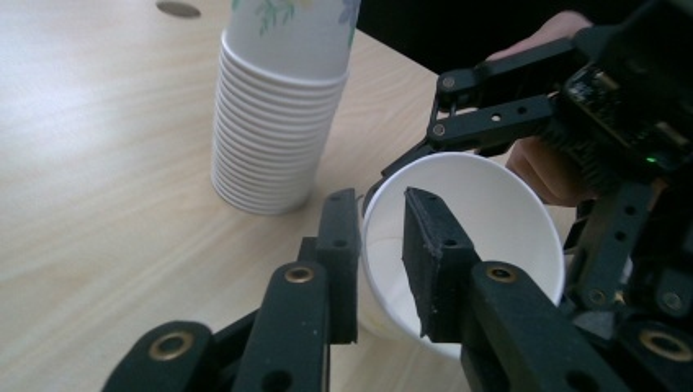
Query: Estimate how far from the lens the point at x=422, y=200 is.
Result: It's 3.7 in away.
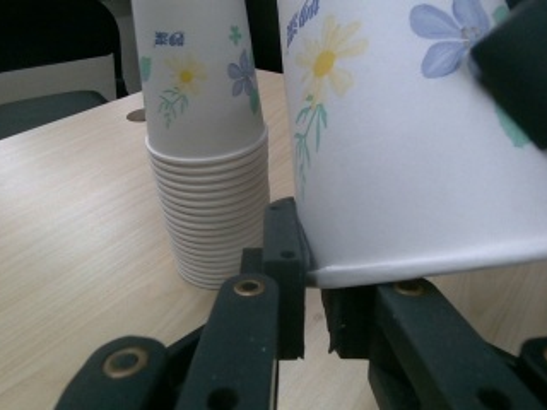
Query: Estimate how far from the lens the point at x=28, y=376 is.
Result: It's 8.1 in away.
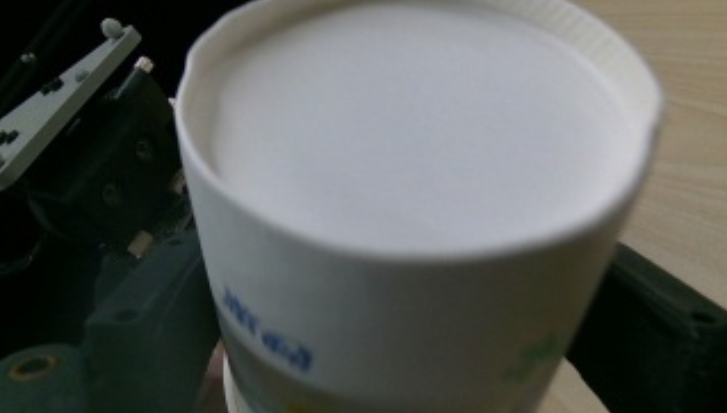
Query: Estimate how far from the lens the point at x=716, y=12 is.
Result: It's 11.7 in away.
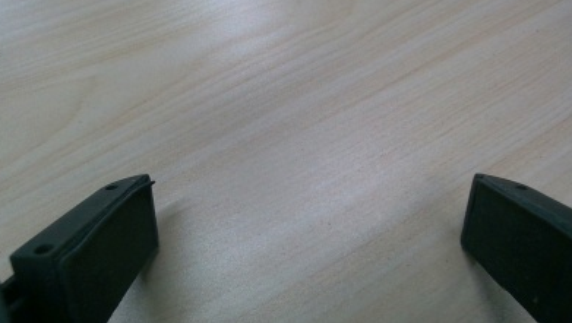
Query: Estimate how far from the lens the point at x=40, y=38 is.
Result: It's 5.5 in away.
